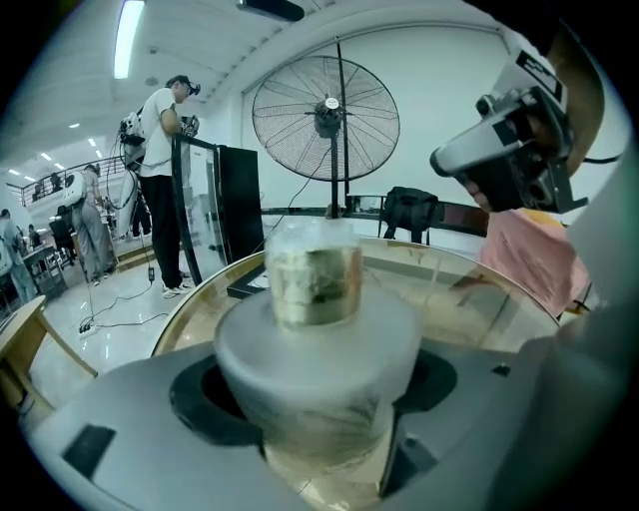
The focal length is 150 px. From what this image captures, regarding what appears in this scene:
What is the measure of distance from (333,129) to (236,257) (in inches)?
47.39

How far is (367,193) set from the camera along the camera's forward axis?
54.34 inches

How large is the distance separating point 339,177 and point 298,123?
36.9 cm

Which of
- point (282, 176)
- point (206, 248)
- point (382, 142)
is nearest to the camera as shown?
point (382, 142)

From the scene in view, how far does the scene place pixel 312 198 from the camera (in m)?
1.721

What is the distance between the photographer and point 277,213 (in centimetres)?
209.6

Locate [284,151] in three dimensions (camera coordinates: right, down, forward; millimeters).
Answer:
(-173, -533, 660)

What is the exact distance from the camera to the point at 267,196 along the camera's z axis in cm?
202.6

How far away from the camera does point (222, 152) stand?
35.25 inches

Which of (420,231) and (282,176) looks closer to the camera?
(420,231)

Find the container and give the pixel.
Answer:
(315, 285)

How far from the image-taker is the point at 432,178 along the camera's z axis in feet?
3.363

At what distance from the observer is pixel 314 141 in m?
0.686

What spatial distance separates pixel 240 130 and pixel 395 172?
7.979ft

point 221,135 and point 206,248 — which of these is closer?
point 206,248

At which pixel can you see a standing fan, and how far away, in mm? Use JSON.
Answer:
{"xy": [325, 119], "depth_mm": 628}

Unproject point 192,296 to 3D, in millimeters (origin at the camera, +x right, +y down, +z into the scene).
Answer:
(-196, 62, 190)

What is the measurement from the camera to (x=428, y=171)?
102.1 cm

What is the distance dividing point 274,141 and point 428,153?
1246 mm
